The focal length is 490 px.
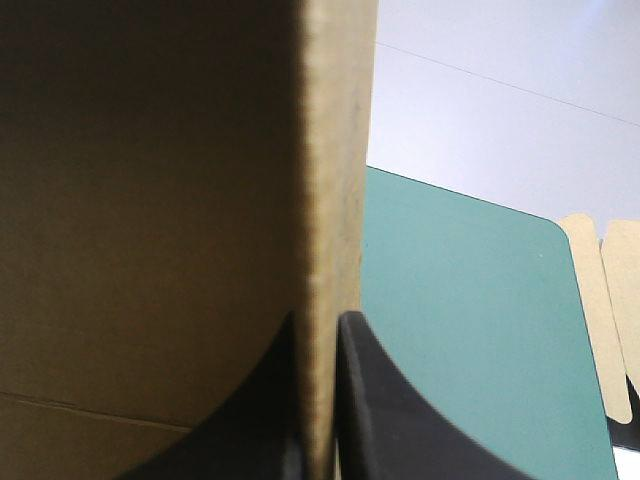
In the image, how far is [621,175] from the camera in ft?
2.862

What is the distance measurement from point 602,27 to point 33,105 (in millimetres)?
1387

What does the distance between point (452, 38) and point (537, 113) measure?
25.8 cm

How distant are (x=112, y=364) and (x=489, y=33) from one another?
1.103 m

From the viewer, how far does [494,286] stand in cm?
63.9

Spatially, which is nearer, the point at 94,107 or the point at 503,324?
the point at 94,107

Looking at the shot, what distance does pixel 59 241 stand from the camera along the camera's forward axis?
0.627 feet

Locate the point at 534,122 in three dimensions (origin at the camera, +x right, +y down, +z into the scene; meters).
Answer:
(0.388, -0.170, 0.896)

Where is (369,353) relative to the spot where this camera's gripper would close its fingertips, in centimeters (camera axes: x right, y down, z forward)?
(0.9, -0.6, -2.6)

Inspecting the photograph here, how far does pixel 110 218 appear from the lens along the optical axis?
0.187m

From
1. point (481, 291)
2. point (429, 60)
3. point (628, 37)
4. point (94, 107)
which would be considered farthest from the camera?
point (628, 37)

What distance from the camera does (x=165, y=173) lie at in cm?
18.0

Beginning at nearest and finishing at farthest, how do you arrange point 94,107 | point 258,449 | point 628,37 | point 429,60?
point 258,449, point 94,107, point 429,60, point 628,37

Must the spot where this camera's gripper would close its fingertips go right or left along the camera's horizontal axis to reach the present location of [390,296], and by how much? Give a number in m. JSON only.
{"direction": "right", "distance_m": 0.084}

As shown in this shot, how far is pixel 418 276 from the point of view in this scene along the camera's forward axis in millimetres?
615

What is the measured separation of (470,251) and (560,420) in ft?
0.722

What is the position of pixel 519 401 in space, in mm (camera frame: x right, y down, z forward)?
(223, 205, 553)

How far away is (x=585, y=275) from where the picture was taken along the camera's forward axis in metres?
0.701

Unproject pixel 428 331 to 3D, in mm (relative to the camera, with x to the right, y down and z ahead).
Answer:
(127, 133, 572)

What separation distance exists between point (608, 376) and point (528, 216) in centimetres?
23.6

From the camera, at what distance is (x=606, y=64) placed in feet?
3.637

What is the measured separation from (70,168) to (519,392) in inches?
21.17

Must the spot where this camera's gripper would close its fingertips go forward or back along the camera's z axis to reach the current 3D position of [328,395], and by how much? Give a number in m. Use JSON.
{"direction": "back", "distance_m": 0.031}

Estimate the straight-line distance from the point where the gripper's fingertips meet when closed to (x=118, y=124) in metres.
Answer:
0.112

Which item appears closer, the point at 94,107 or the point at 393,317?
the point at 94,107

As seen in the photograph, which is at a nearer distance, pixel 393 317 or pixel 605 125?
pixel 393 317

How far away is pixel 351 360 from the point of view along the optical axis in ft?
0.306
